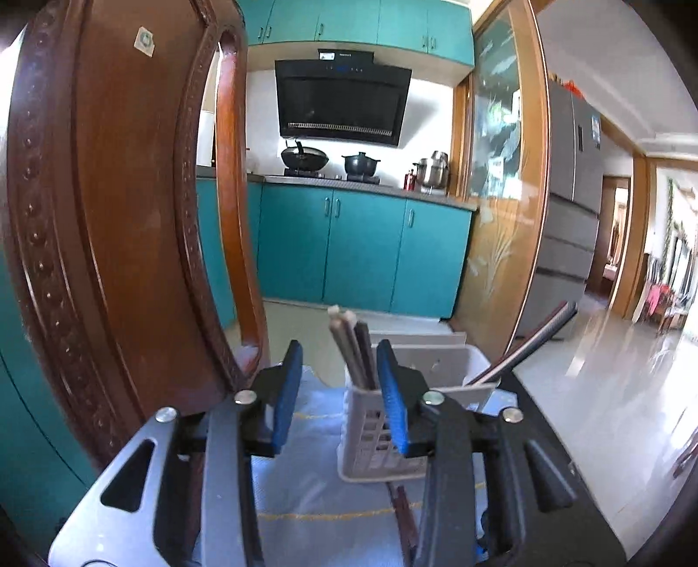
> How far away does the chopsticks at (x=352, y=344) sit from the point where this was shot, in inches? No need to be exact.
6 in
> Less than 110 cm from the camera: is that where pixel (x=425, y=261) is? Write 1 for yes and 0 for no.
0
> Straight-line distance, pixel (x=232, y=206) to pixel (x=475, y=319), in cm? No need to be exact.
136 cm
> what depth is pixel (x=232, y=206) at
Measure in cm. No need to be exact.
27 cm
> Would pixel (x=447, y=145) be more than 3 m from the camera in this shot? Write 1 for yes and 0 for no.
0
